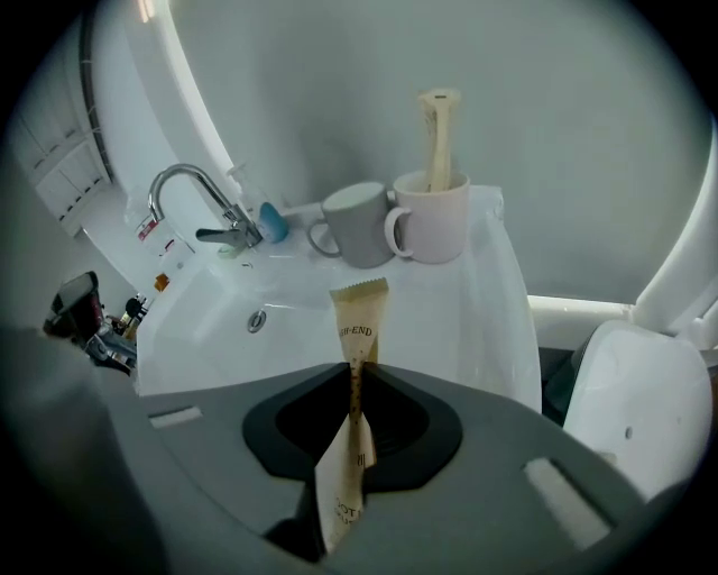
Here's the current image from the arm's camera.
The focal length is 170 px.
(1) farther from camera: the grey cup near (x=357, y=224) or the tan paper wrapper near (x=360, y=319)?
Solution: grey cup
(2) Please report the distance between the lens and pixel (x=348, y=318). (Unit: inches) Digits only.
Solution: 4.7
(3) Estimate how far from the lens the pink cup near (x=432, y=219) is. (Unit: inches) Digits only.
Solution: 6.2
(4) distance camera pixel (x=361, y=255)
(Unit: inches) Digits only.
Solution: 8.5
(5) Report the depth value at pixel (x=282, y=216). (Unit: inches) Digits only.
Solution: 12.8
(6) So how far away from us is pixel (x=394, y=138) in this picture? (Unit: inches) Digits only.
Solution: 11.1
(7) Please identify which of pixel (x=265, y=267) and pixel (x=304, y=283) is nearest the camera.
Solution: pixel (x=304, y=283)
